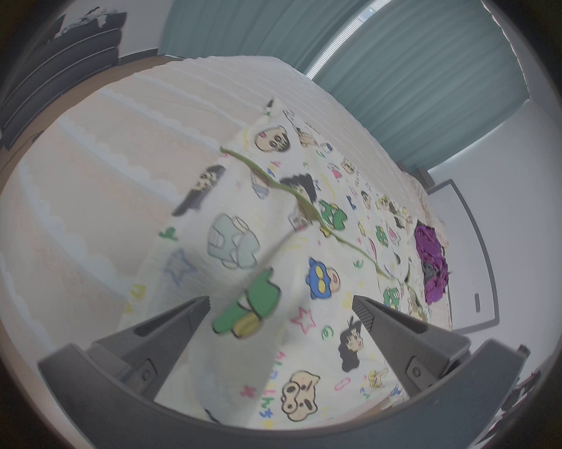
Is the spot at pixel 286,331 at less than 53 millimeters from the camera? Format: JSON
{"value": false}
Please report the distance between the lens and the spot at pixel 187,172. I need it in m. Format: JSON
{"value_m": 0.123}
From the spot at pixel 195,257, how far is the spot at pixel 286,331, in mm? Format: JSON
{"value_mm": 92}
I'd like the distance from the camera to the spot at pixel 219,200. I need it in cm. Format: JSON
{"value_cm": 12.5}
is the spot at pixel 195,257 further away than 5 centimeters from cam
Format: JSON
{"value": true}
